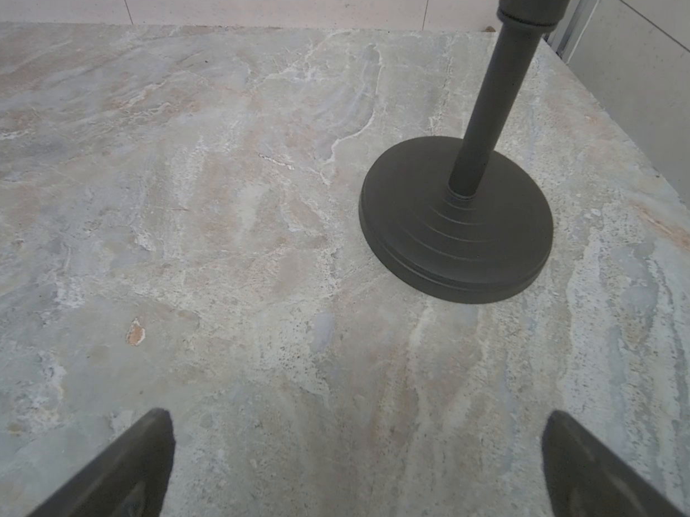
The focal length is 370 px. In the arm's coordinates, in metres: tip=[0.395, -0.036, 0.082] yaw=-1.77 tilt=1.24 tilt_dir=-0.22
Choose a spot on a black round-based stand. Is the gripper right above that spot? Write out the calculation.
Black round-based stand: at (458, 229)
Going straight down, the gripper lands at: (345, 490)
Gap right in the picture ≈ 0.061 m
Gap up in the picture ≈ 0.113 m
Picture right, in the arm's axes = (cos(yaw), sin(yaw)) = (cos(-1.77), sin(-1.77)) = (-0.198, -0.980)
Picture up, in the arm's axes = (-sin(yaw), cos(yaw)) = (0.980, -0.198)
Move = gap right · picture right + gap up · picture up = 0.061 · (-0.198, -0.980) + 0.113 · (0.980, -0.198) = (0.099, -0.082) m
Goal = tip + move = (0.395, -0.036) + (0.099, -0.082) = (0.494, -0.118) m
Length of the move = √(0.099² + (-0.082)²) = 0.129 m
Lined up (within 0.02 m)? 0.129 ≥ 0.02, so no
